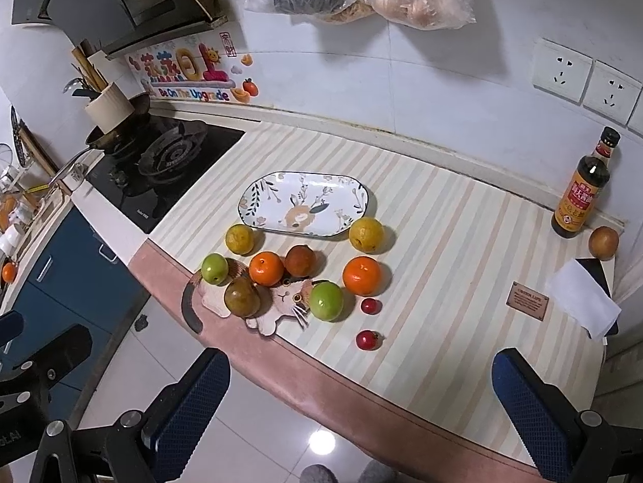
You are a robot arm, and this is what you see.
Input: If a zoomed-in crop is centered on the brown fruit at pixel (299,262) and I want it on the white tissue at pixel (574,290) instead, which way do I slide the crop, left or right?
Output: right
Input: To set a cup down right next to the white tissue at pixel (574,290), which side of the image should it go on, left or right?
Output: right
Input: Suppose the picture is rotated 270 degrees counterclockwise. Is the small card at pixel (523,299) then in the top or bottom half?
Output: bottom
